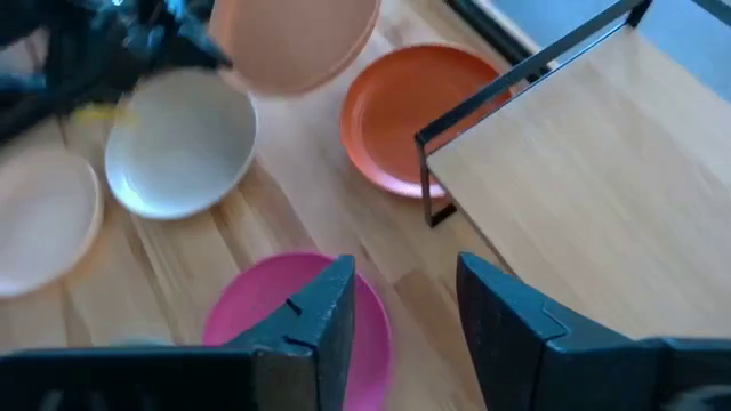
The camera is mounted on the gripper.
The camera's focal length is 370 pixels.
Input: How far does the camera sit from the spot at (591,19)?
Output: roughly 255 millimetres
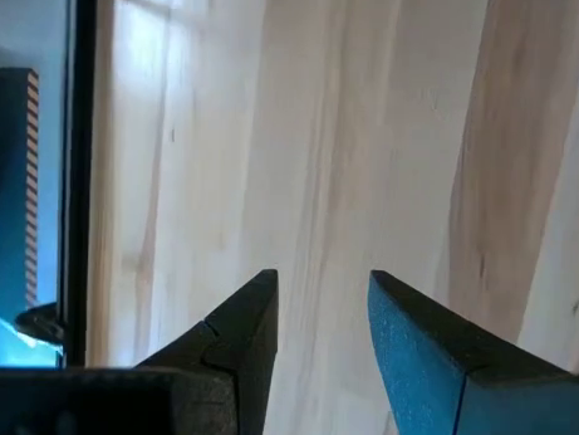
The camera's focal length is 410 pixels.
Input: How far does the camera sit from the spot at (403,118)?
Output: roughly 219 millimetres
